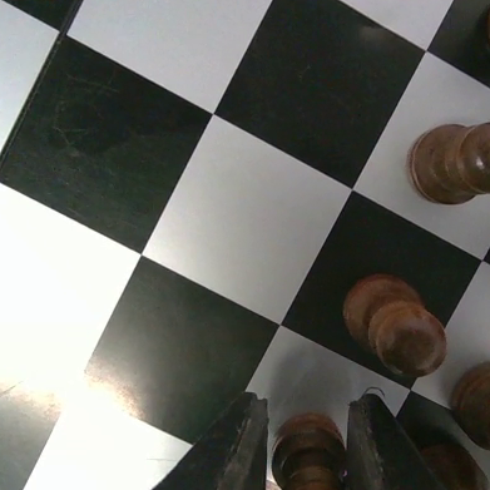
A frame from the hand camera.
The vertical component of the dark brown pawn at column 459, row 162's offset from the gripper axis, in the wrist image, is 5.0cm up.
Only counting the approach direction, the dark brown pawn at column 459, row 162 is forward of the fingertip plane by 0.6cm.
With the gripper as reference, the dark brown pawn at column 459, row 162 sits to the right.
